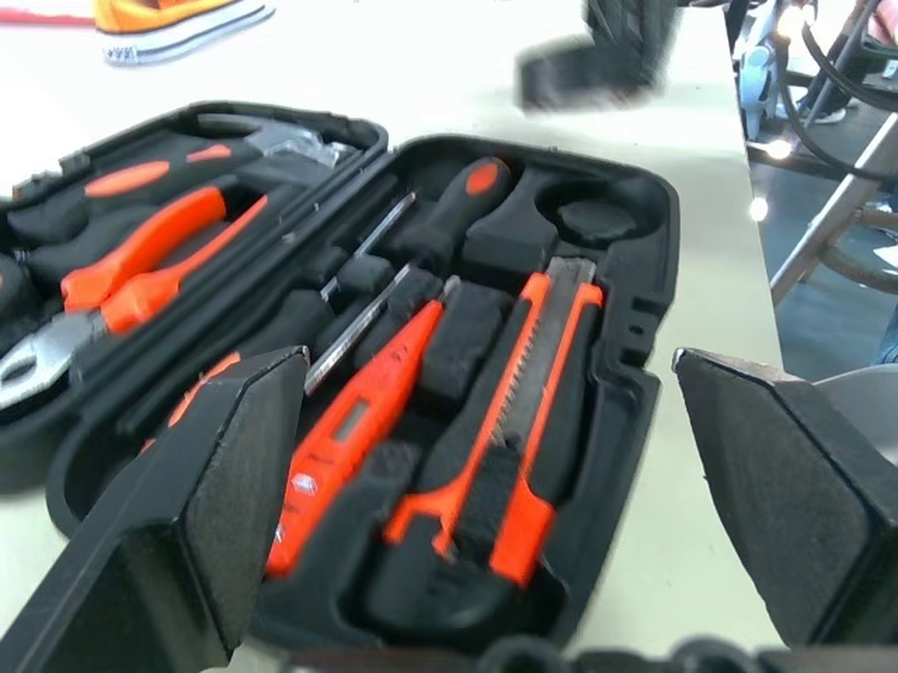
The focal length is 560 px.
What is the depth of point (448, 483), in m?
0.150
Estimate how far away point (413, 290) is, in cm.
20.9
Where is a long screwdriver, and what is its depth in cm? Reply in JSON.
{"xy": [362, 414], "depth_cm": 16.7}
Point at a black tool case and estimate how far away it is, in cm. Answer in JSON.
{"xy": [606, 213], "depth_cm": 25.9}
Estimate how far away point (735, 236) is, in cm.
27.4
